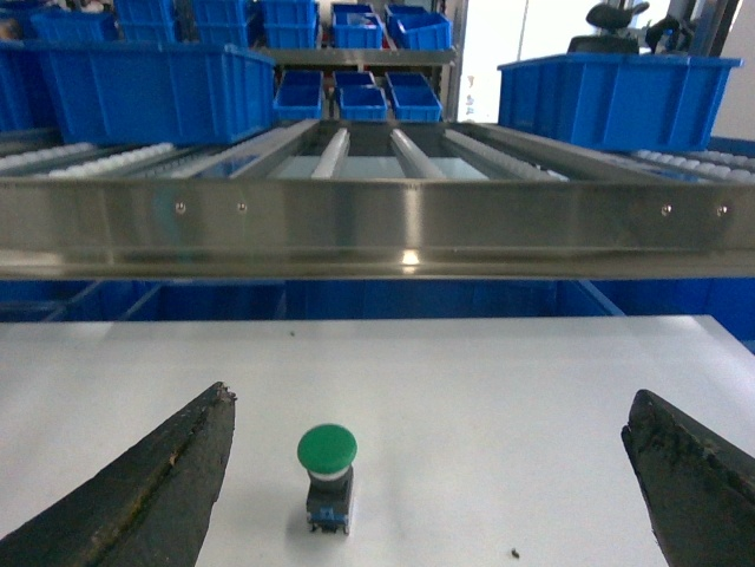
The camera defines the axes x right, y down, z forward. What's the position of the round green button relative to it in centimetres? (-3.7, 9.9, 29.4)
